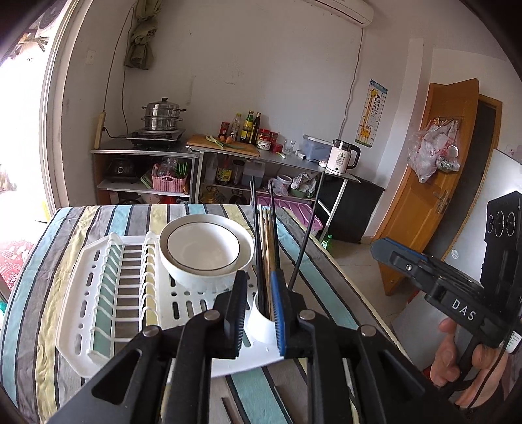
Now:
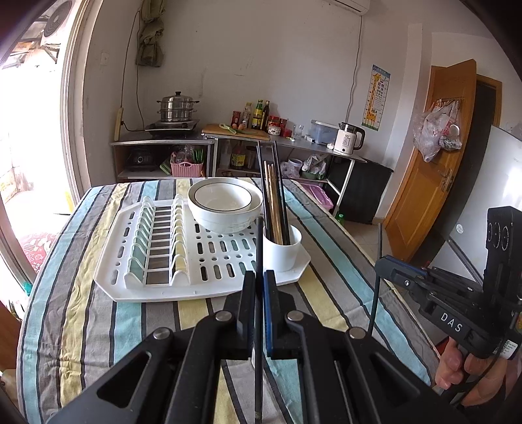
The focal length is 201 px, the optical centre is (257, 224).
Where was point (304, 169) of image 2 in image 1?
[293, 186]
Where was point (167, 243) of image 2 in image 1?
[136, 301]
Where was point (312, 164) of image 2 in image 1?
[302, 182]
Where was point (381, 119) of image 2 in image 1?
[375, 136]
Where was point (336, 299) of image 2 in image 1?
hidden
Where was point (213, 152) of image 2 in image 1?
[198, 166]
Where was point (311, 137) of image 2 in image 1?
[303, 153]
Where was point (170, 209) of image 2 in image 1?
[141, 249]
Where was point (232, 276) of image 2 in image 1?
hidden
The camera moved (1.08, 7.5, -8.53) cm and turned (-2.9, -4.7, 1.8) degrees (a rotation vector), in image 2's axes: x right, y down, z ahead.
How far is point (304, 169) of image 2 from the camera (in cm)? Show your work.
In image 1: (293, 186)
Lens distortion: small
Corrected for the turn = (293, 186) rotated by (2.9, 4.7, -1.8) degrees = (309, 173)
Parallax in x = 309 − 304 = 5 px, too small to triangulate
Depth by eye ≈ 163.7 cm
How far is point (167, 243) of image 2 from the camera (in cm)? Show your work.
In image 1: (136, 301)
Lens distortion: too large to triangulate
Depth by eye ≈ 35.9 cm
